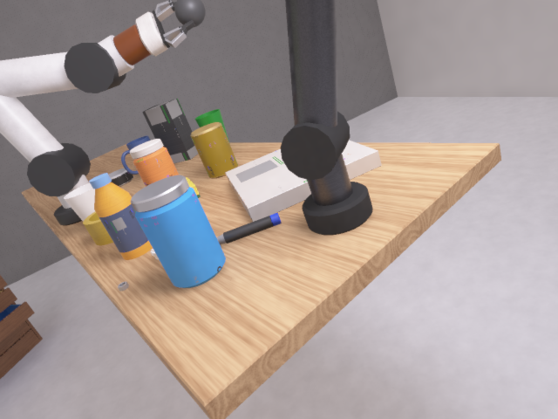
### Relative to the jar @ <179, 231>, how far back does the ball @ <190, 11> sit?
0.385 m

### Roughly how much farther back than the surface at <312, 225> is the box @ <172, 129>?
0.621 m

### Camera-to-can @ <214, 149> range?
0.869 m

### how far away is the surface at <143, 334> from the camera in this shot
0.453 m

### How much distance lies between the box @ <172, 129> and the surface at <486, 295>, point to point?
1.304 m

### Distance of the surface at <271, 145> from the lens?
0.998 m

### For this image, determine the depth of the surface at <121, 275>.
0.613 m

